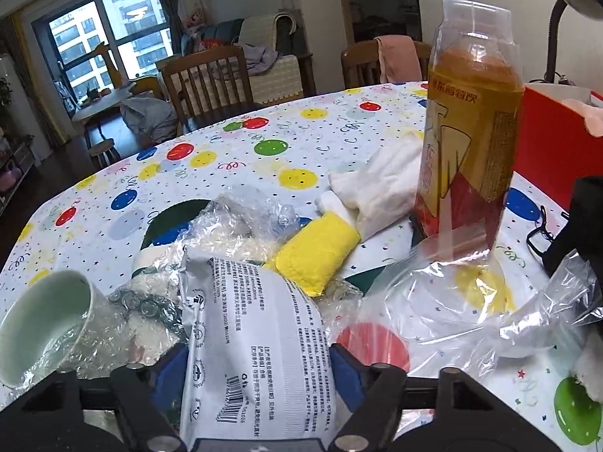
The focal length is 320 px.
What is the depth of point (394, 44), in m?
0.799
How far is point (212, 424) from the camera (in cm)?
11.1
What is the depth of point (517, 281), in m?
0.180
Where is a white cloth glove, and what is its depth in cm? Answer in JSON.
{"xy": [381, 189], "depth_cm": 23.5}
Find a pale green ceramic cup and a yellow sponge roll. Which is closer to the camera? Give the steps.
Pale green ceramic cup: pixel (43, 322), depth: about 18.2 cm
Yellow sponge roll: pixel (317, 254), depth: about 20.5 cm
Compare the depths: 18.2 < 20.5
Closer to the camera: pale green ceramic cup
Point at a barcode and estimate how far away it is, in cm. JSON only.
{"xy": [231, 399], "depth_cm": 11.6}
